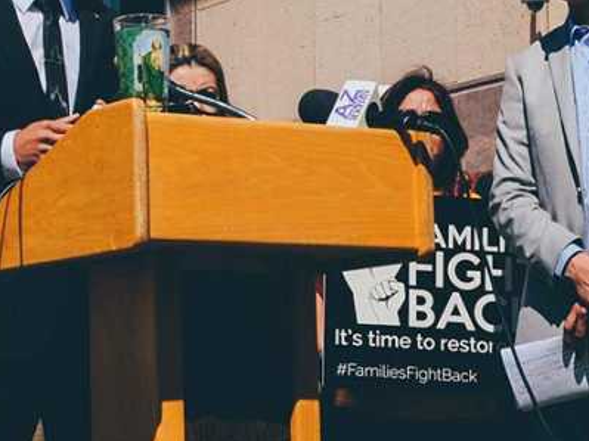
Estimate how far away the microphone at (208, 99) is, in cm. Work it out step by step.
Edges: (169, 105), (250, 115)
Real size across the line of sight: about 15.4 cm
Size in pixels = sqrt((250 - 169)^2 + (115 - 105)^2) = 82 px
Focal length: about 1560 px
Distance from the camera = focal length * real size / size in pixels = 1560 * 15.4 / 82 = 293.0 cm
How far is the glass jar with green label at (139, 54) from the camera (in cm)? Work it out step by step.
Edges: (146, 12), (151, 106)
Real size across the line of sight: about 17.1 cm
Size in pixels = sqrt((151 - 146)^2 + (106 - 12)^2) = 94 px
Distance from the camera = focal length * real size / size in pixels = 1560 * 17.1 / 94 = 283.8 cm
